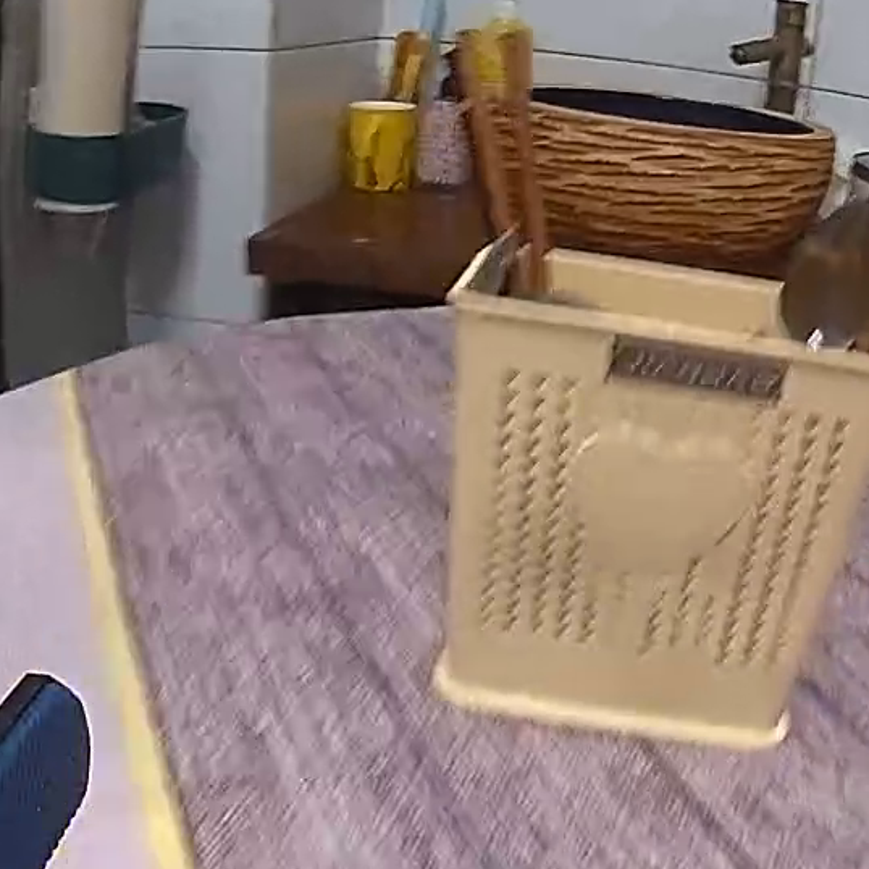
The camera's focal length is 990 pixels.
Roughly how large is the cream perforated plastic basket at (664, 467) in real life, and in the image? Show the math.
True span ≈ 16.9 cm
Edges: (621, 730), (690, 270)
Span in the image = √((690 − 621)² + (730 − 270)²) = 465 px
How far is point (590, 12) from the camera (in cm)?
125.5
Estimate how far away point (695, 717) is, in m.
0.341
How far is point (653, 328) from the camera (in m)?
0.286
